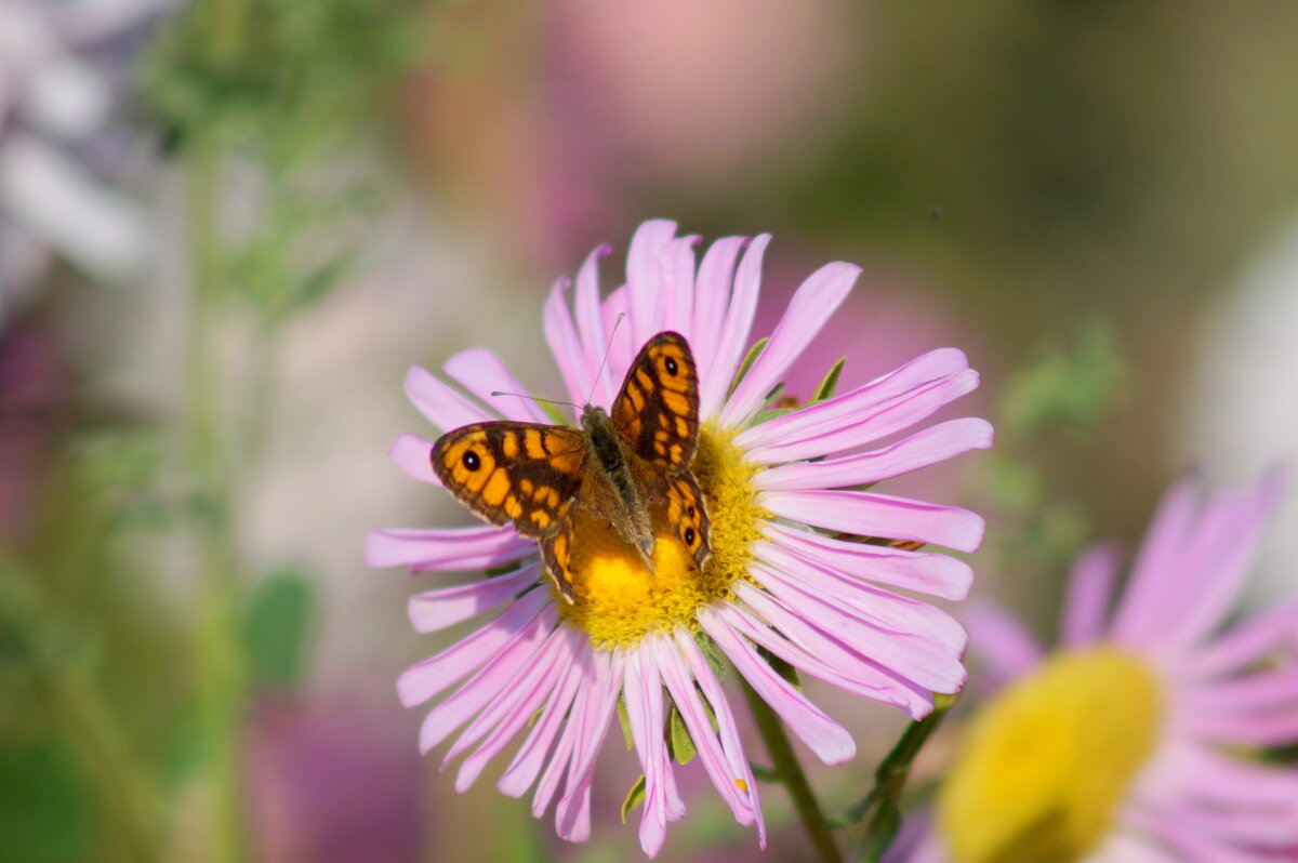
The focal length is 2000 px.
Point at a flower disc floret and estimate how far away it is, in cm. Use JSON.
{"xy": [674, 570], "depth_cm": 19.7}
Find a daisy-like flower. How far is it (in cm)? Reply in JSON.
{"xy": [746, 573], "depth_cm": 19.6}
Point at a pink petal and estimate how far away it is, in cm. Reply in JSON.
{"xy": [849, 421], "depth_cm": 18.8}
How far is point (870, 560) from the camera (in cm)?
18.6
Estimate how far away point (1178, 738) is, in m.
0.24
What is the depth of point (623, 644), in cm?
19.7
